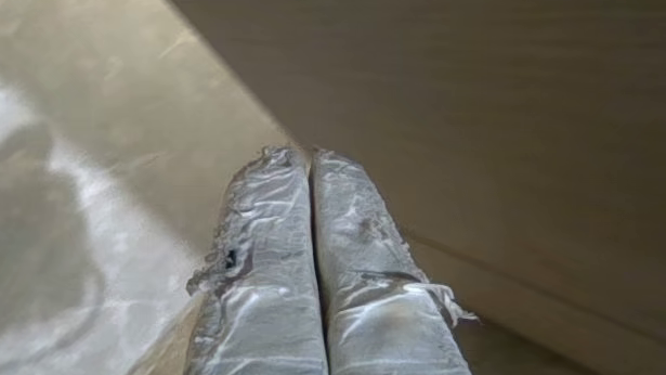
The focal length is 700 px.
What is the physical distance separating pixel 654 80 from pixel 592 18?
16mm

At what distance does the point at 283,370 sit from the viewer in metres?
0.081

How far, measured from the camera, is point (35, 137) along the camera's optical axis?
0.462 m

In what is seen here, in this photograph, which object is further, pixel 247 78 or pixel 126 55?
pixel 126 55

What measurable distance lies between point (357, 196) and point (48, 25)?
0.415m

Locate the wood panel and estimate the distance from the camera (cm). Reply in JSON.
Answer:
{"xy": [578, 61], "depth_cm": 14.0}

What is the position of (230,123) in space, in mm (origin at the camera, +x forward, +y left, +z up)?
(544, 84, 50)

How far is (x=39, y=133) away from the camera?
46.4cm

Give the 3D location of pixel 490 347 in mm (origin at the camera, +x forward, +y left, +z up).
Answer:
(361, -76, -81)

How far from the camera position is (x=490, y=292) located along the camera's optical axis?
0.313 m

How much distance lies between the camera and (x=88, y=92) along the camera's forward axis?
1.568 feet

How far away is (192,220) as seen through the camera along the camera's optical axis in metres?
0.538

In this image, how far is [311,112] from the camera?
275mm

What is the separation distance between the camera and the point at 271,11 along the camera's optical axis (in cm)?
22.0

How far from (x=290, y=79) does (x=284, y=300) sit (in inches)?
7.05

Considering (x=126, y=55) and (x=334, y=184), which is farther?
(x=126, y=55)

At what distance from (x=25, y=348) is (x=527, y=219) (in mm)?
401
